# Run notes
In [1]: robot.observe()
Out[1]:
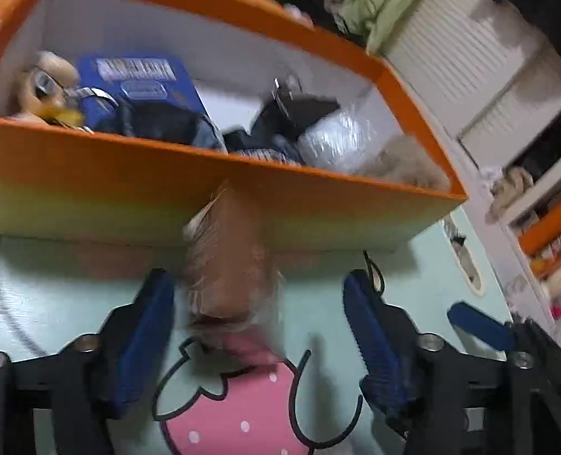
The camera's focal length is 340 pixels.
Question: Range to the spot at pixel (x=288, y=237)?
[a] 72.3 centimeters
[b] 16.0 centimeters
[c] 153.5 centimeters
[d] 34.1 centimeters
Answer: [b] 16.0 centimeters

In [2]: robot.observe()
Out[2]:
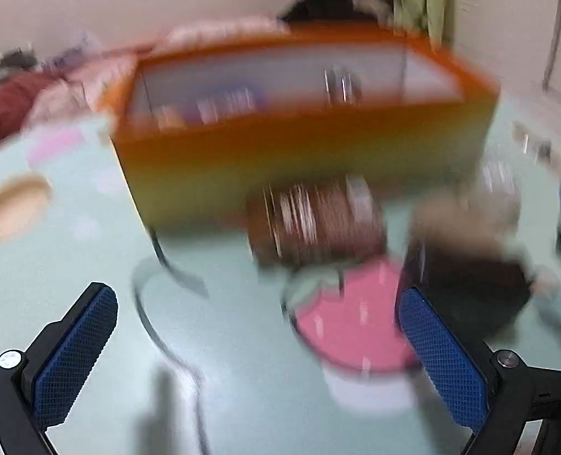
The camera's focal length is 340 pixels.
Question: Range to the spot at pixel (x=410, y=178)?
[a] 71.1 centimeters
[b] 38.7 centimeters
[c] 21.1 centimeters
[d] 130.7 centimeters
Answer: [c] 21.1 centimeters

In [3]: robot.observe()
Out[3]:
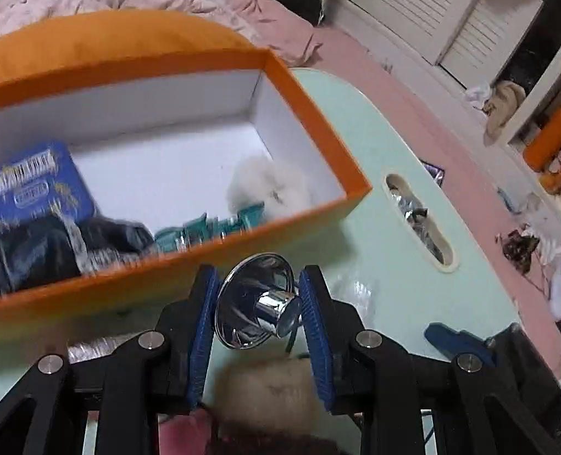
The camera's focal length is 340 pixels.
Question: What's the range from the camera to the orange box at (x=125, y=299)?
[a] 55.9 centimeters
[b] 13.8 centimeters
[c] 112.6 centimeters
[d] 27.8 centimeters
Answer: [b] 13.8 centimeters

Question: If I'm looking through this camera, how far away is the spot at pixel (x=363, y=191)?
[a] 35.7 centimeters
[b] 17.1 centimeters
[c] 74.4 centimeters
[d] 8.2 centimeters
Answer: [b] 17.1 centimeters

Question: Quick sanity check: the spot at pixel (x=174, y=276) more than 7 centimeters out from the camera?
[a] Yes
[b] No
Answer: [a] Yes

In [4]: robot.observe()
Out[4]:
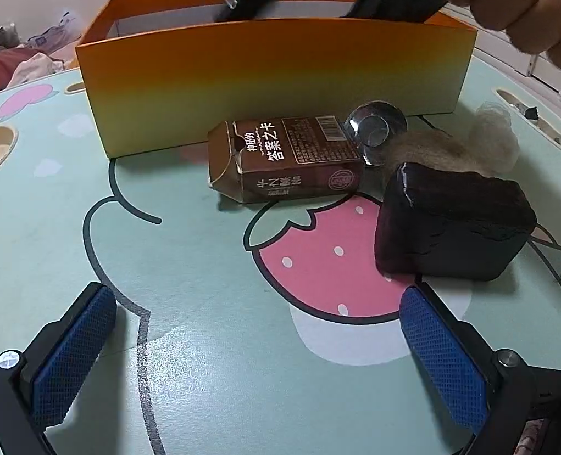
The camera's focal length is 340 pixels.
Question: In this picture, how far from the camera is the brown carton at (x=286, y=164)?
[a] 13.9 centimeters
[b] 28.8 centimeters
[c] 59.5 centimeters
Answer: [a] 13.9 centimeters

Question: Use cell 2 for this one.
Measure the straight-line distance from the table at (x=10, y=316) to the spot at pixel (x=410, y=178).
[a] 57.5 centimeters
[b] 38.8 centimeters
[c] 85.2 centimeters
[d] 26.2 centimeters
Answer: [d] 26.2 centimeters

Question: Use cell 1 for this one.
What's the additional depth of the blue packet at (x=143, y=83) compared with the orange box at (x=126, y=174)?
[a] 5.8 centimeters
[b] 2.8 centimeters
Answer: [a] 5.8 centimeters

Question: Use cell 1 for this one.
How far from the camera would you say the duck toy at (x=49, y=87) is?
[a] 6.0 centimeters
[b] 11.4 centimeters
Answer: [b] 11.4 centimeters

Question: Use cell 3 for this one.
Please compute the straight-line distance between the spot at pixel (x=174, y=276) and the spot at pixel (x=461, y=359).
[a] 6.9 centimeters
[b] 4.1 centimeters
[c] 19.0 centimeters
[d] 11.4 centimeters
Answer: [d] 11.4 centimeters

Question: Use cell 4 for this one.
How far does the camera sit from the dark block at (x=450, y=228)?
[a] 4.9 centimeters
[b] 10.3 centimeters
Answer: [b] 10.3 centimeters

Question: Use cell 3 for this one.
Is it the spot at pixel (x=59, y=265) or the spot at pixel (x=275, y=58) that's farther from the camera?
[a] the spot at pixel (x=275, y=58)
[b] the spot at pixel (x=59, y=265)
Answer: [a] the spot at pixel (x=275, y=58)

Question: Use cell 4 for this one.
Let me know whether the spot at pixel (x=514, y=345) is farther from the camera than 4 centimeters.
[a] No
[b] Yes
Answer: [b] Yes

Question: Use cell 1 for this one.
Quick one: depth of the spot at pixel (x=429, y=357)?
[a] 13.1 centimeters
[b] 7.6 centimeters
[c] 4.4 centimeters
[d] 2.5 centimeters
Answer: [b] 7.6 centimeters

